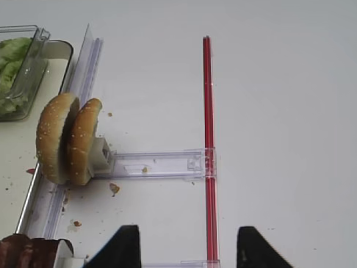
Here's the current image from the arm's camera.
What is the projected distance from the fingertips to the thin red strip at (207,150) along the approach direction, in inches? No need to be exact. Number only. 10
I'm aiming for the thin red strip at (207,150): left or right from here? right
